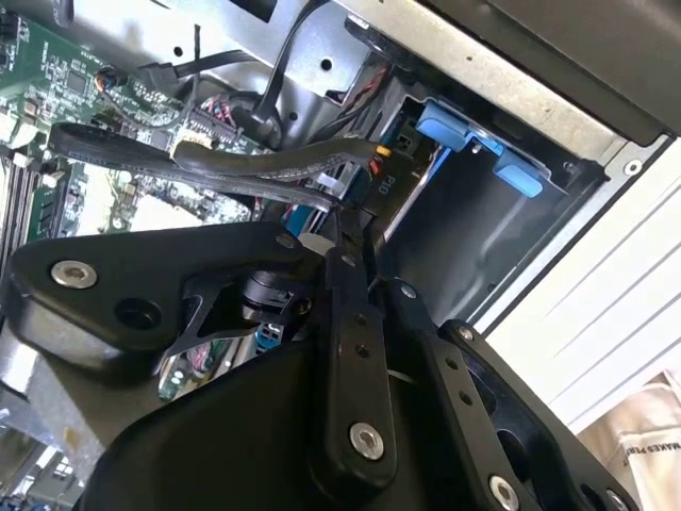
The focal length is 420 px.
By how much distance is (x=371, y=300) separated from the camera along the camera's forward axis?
0.409 ft

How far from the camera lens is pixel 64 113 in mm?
276

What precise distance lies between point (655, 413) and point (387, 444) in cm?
60.2

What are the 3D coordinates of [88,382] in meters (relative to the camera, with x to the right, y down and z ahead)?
(-0.039, 0.020, 0.065)

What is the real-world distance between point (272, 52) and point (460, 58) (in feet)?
0.314

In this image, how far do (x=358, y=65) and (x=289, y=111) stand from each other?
0.106m

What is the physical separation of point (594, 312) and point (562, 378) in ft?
0.259

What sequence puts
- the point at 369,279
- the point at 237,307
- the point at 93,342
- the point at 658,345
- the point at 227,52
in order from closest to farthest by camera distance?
the point at 93,342 < the point at 237,307 < the point at 369,279 < the point at 227,52 < the point at 658,345

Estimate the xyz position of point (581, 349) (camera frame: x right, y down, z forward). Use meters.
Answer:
(0.218, 0.086, 0.376)

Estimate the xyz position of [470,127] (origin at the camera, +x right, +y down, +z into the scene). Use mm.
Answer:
(44, -42, 140)

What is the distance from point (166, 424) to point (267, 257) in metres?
0.047

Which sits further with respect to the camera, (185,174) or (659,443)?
(659,443)

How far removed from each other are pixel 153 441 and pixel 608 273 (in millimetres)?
369

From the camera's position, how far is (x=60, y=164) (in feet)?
0.960

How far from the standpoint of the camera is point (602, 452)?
1.742ft

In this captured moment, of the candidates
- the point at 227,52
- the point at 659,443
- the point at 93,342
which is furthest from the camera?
the point at 659,443

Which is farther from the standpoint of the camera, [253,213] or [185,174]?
[253,213]

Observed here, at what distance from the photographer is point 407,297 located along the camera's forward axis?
0.118 metres

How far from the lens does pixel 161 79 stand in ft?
0.767

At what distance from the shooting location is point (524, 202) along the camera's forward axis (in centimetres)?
17.8

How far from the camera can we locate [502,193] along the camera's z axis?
19.6 centimetres

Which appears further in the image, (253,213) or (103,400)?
(253,213)

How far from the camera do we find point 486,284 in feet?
0.574
